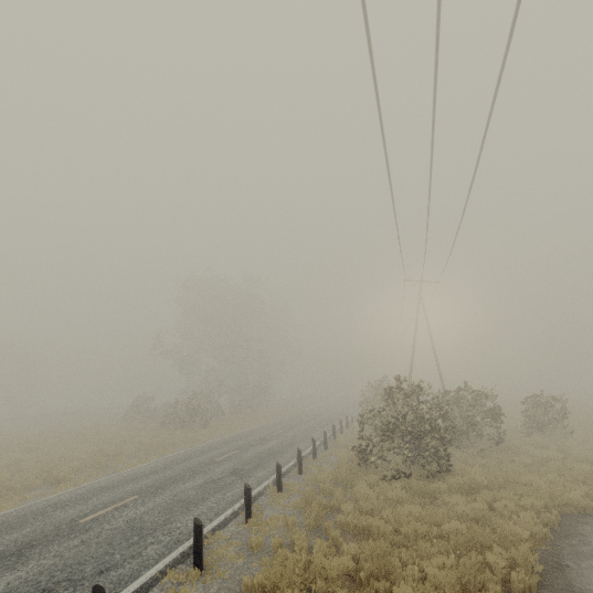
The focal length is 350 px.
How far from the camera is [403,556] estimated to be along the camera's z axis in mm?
7142

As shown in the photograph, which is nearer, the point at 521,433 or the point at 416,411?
the point at 416,411

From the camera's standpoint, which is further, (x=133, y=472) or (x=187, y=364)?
(x=187, y=364)

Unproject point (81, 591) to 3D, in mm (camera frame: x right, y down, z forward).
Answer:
(-3980, 5480, 6200)

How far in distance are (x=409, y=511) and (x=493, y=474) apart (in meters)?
5.48

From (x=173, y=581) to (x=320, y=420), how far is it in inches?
977

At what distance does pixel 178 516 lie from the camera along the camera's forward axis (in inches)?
379

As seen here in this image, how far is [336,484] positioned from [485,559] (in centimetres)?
638

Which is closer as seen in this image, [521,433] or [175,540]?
[175,540]

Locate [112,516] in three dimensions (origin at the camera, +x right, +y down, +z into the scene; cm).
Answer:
(-526, 632, 970)

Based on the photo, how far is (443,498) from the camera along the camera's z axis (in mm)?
10382

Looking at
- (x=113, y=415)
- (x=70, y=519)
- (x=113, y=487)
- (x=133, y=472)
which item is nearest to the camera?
(x=70, y=519)

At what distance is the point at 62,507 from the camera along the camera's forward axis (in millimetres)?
10730

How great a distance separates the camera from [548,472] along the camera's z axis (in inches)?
483

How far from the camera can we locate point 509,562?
6.91 metres

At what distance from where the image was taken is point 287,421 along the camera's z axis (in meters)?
30.8

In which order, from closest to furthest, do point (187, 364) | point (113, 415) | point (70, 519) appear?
point (70, 519)
point (187, 364)
point (113, 415)

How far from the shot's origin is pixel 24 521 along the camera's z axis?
9665 millimetres

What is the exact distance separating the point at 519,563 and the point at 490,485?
5.15m

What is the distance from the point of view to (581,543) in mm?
7966

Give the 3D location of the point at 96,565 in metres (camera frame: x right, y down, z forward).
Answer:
(-4.19, 5.68, 7.06)

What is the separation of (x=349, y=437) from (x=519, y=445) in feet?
30.6
